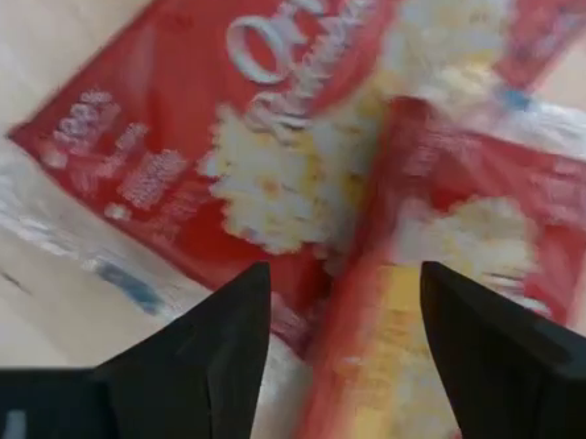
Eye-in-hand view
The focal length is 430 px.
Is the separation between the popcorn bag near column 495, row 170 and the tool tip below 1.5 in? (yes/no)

no

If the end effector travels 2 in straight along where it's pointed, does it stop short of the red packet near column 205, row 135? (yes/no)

no

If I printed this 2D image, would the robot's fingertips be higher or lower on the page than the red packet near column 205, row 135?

lower

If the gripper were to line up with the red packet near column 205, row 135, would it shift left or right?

left

